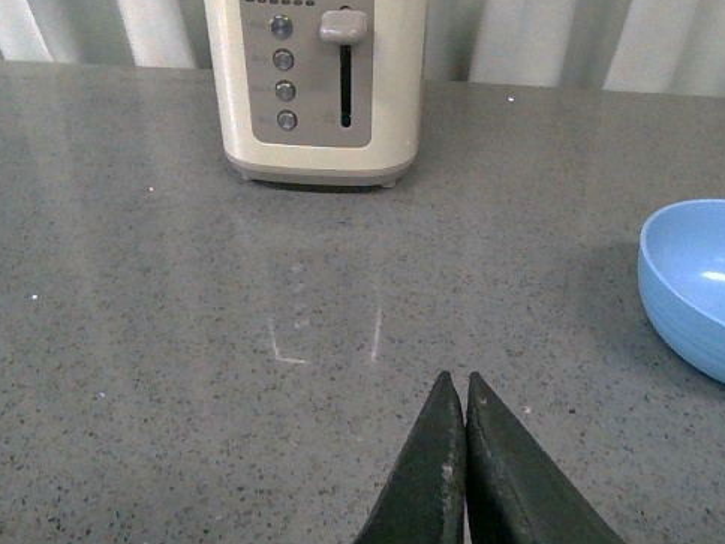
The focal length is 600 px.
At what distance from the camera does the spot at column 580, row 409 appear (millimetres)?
283 millimetres
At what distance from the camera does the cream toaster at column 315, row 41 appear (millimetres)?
377 millimetres
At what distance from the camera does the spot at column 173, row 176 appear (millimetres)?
487 millimetres
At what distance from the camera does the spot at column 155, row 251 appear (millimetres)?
397 millimetres
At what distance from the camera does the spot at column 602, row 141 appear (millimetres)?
562 millimetres
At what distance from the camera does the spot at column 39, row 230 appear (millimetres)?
420 millimetres
